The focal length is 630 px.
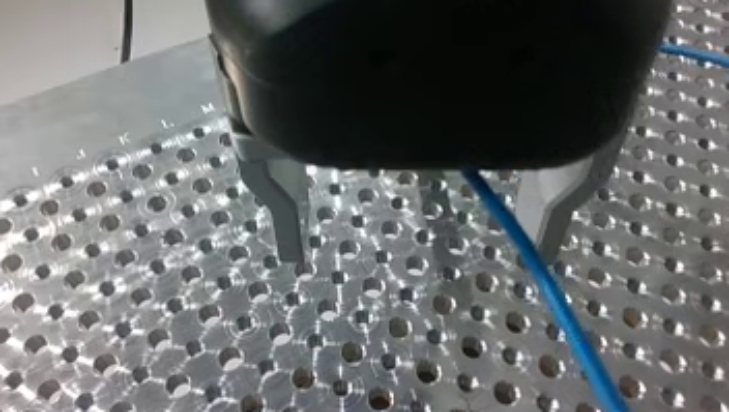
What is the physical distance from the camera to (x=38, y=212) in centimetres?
26.9

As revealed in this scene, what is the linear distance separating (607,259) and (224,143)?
17.7cm

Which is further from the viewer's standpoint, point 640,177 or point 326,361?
point 640,177

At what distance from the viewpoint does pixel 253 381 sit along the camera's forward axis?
0.226m

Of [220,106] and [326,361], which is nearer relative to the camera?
[326,361]

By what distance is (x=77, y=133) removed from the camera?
0.294m

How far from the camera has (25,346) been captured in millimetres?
235

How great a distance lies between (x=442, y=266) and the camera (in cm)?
25.3

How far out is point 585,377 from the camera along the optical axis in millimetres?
227

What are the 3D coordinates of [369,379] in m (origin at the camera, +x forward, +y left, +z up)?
(0.226, -0.002, -0.063)

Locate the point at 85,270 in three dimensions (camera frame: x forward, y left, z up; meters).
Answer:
(0.253, 0.111, -0.026)

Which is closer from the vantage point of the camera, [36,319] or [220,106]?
[36,319]

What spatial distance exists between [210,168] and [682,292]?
20.3 cm

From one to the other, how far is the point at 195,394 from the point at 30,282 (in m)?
0.085

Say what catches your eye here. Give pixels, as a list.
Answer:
- blue cable (547, 297)

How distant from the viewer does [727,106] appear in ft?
1.001

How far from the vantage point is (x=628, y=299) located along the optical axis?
0.801ft

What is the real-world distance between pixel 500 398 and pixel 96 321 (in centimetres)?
15.3
